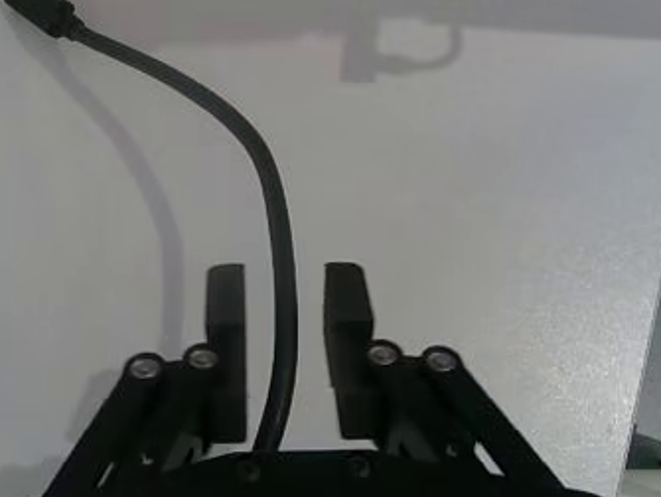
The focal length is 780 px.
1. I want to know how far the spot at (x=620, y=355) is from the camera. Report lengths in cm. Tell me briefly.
About 25.1 cm.
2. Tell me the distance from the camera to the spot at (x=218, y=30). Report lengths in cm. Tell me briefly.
27.3 cm.
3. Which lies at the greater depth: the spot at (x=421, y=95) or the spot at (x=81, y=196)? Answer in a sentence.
The spot at (x=421, y=95) is deeper.
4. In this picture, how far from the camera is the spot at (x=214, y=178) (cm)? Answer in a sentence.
The camera is 24.8 cm from the spot at (x=214, y=178).
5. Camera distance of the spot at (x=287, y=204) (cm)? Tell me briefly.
Close to 24.9 cm.
